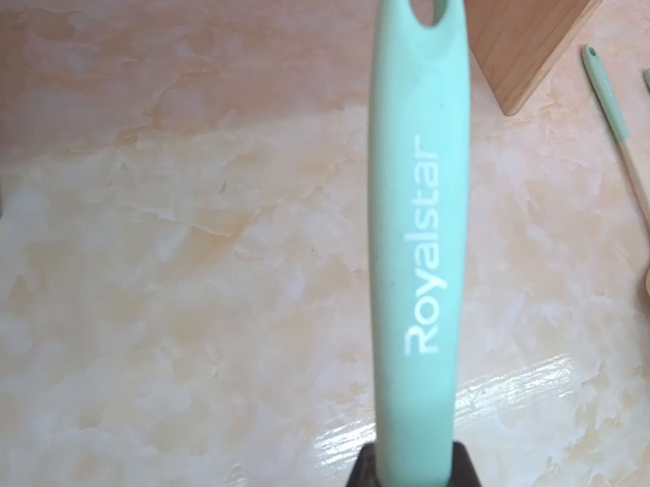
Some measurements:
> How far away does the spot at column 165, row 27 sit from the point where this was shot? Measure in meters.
0.365
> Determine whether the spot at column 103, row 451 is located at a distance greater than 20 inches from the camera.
No
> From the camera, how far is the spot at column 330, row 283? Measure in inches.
12.0
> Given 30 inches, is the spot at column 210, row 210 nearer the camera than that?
Yes
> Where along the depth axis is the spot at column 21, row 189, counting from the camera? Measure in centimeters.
30.9
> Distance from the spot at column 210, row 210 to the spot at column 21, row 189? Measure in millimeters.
107
